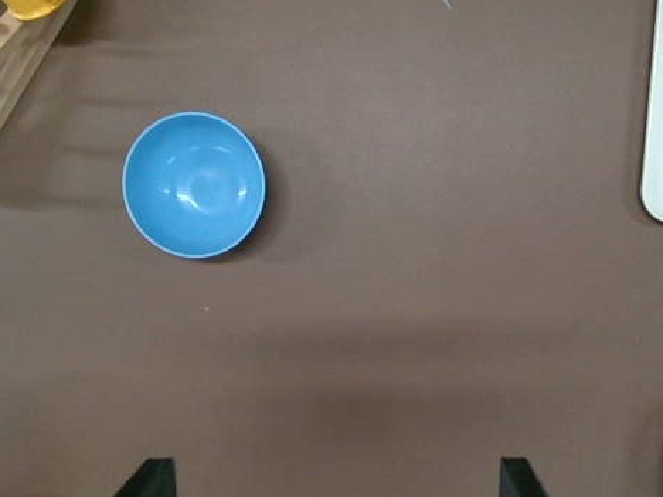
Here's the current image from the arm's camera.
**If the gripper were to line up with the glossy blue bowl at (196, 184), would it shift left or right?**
left

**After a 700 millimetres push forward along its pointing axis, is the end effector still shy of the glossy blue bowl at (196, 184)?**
no

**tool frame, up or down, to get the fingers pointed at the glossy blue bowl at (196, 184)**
up

